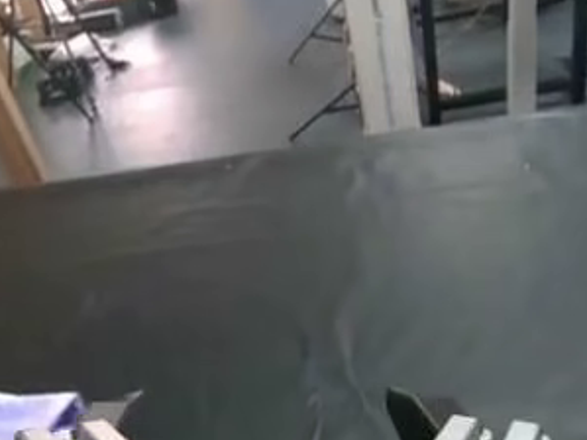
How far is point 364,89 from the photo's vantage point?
1.359 meters

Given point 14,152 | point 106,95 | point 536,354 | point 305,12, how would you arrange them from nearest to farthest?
point 536,354 → point 14,152 → point 106,95 → point 305,12

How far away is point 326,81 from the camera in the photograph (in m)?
3.155

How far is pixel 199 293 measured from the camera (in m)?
0.503

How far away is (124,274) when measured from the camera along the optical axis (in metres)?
0.545

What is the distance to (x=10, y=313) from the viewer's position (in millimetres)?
528

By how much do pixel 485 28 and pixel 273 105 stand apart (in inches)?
44.92

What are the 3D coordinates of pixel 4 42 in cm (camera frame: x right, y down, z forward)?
(-182.4, -112.0, 396.8)

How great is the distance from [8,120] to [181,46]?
3.151 metres

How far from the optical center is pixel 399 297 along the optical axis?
45.6 cm

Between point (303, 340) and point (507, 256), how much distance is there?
0.159m

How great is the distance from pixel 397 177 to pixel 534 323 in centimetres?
21.3

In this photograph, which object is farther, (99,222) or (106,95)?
(106,95)

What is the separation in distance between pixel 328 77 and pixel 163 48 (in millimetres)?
1588

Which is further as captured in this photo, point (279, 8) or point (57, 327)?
point (279, 8)

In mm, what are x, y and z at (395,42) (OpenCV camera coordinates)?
(196, -347, 1307)

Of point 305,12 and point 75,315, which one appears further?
point 305,12

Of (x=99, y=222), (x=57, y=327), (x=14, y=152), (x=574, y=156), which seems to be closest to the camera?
(x=57, y=327)

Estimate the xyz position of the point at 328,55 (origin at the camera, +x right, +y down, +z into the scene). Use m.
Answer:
(0.174, -0.852, 3.446)

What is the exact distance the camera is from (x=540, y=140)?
59.8cm

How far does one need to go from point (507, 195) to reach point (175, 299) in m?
0.278

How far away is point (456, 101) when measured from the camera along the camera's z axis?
2.534 m

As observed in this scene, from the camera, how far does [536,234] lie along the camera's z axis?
48.6 centimetres
